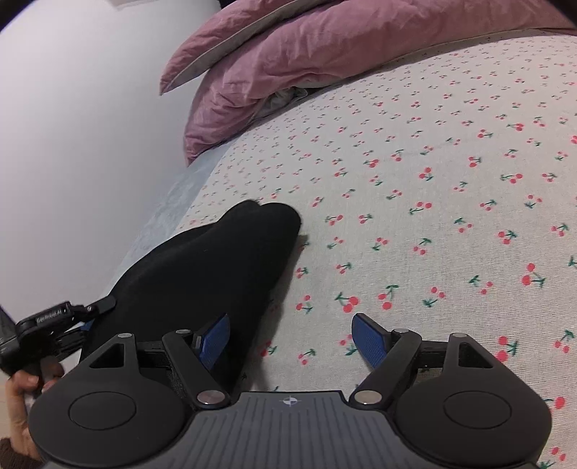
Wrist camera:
> Say which is nearer to the lens: the surface at (445, 333) or the surface at (379, 288).
(A) the surface at (445, 333)
(B) the surface at (379, 288)
A
> Estimate how far from the lens the surface at (256, 232) is.
(A) 0.223m
(B) 0.435m
A
> Give the depth of the surface at (354, 304) relative to the camera.
(A) 0.173m
(B) 0.346m
A
> Between the surface at (411, 245) and the surface at (354, 304), what's the distance?
(A) 0.096m
(B) 0.056m
B
> Depth to the surface at (143, 197), please.
(A) 1.110m
(B) 1.947m
A
> Compare the depth of the surface at (411, 245) and the surface at (362, 372). Which is farther?
(A) the surface at (411, 245)
(B) the surface at (362, 372)
A
